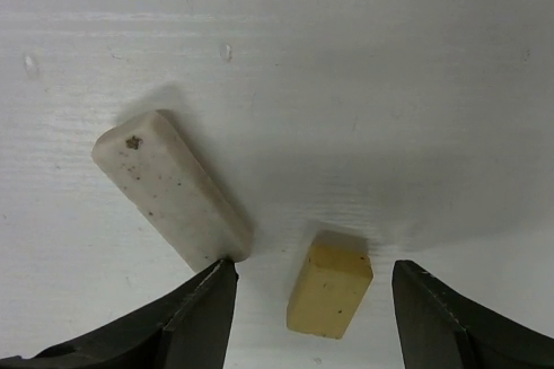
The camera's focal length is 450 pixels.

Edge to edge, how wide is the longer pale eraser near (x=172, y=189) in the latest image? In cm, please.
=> 2.3
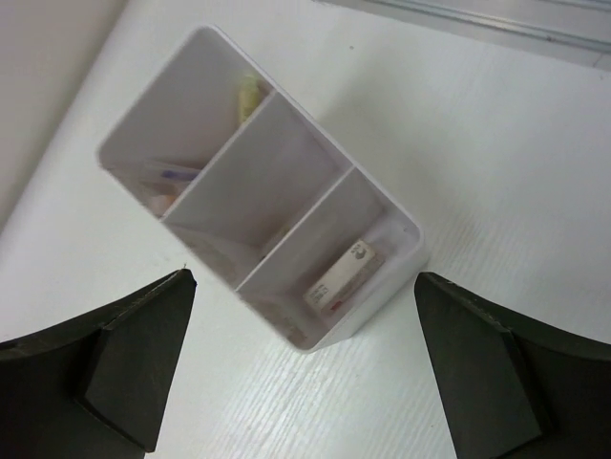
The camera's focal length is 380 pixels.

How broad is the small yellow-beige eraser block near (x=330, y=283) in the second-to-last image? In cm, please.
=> 2.2
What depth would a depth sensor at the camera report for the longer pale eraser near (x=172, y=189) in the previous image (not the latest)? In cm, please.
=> 13.0
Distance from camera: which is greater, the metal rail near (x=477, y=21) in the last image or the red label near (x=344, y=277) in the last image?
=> metal rail
